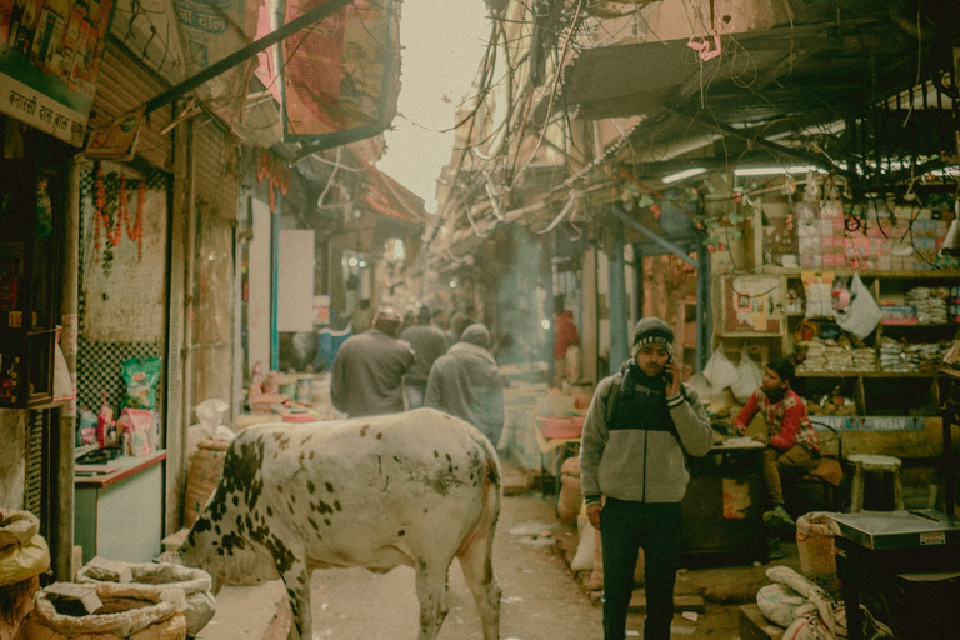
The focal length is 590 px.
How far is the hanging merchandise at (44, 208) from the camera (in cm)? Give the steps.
Edge pixels: (42, 178), (44, 237)
Real size: about 35.0 cm
Size in the image = sqrt((44 - 42)^2 + (237 - 178)^2) = 59 px
Distance = focal length * real size / size in the image = 590 * 35.0 / 59 = 350.0 cm
